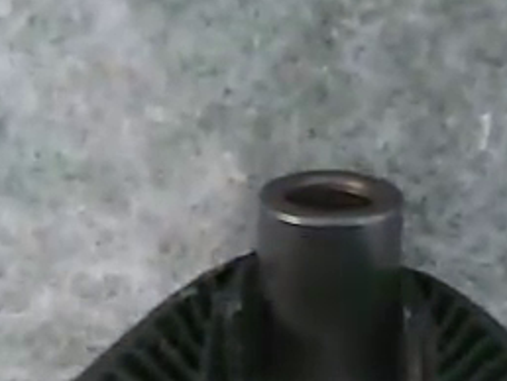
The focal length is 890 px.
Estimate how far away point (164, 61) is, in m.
0.12
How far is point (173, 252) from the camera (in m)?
0.13
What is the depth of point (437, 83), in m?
0.12
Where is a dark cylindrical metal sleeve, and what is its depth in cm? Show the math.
Position in the image: (329, 224)
Opposite edges: (272, 319), (399, 319)
Apparent size = 399 − 272 = 127 px
True size ≈ 1.6 cm
Depth = focal length × true size / apparent size = 890 × 1.6 / 127 = 11.2 cm
